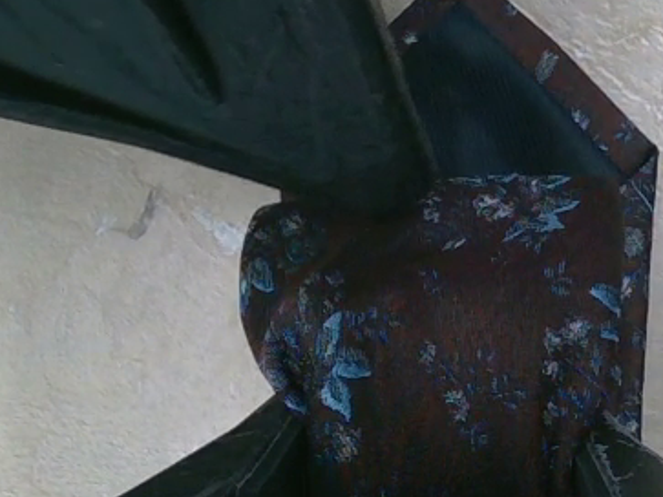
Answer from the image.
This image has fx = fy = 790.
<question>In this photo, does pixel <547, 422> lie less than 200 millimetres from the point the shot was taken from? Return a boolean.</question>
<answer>true</answer>
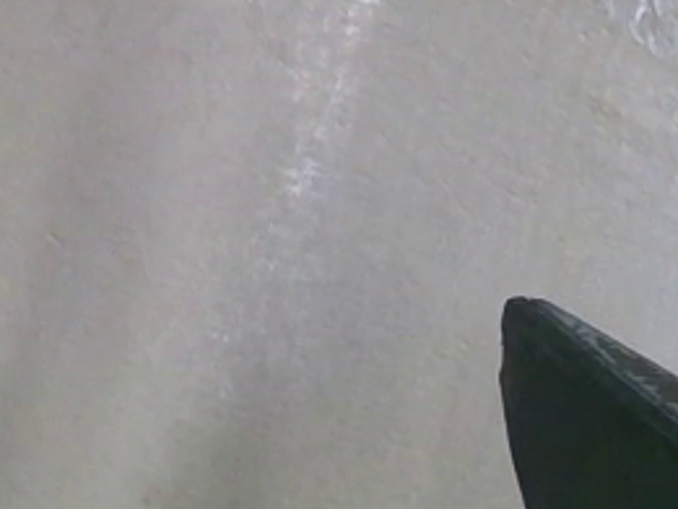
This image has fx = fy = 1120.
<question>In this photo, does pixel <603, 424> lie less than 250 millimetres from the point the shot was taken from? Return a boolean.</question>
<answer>true</answer>
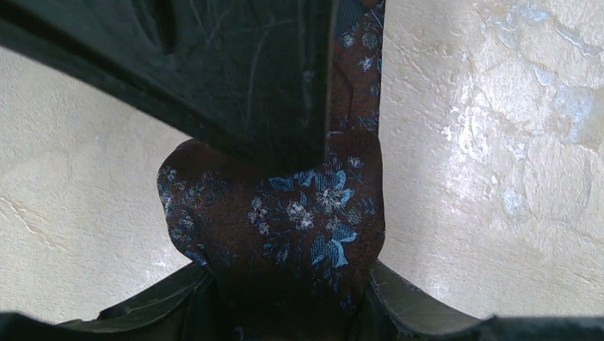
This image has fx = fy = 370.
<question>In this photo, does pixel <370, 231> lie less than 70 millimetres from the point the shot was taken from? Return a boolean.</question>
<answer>false</answer>
